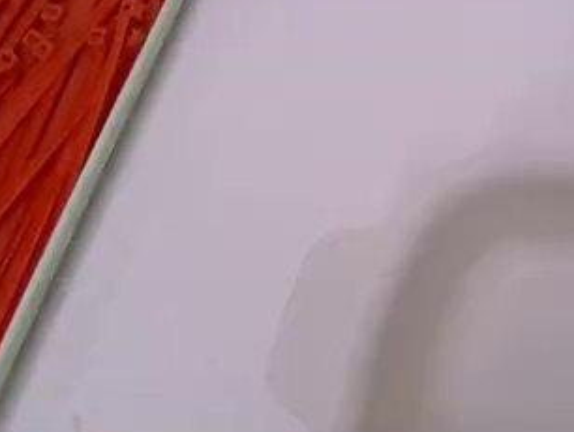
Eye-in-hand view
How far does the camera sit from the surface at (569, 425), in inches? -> 8.8in
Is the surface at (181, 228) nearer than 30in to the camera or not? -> Yes
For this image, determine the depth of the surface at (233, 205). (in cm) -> 29.4cm
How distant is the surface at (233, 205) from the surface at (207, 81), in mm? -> 60mm
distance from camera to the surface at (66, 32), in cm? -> 33.0cm
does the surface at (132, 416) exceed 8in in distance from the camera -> Yes
